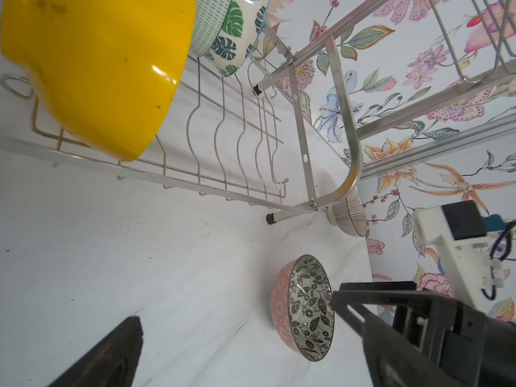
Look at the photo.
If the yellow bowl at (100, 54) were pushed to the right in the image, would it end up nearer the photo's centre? yes
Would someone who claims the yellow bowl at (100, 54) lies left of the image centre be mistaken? no
